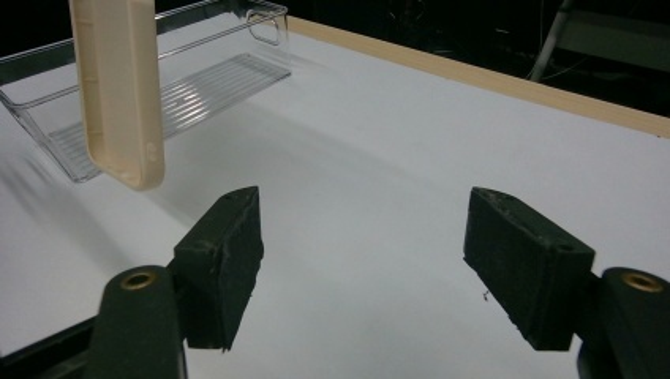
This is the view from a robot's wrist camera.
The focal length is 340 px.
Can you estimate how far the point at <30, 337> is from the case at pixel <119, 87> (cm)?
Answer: 14.8 cm
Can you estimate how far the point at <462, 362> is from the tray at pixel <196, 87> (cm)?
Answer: 37.1 cm
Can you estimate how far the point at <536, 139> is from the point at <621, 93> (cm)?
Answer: 172.6 cm
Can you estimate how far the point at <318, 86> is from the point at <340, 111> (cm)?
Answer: 5.9 cm
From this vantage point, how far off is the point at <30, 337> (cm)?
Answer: 19.1 cm
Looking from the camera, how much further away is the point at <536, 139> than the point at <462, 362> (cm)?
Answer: 13.2 cm
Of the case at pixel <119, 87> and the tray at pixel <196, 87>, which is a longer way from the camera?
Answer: the tray
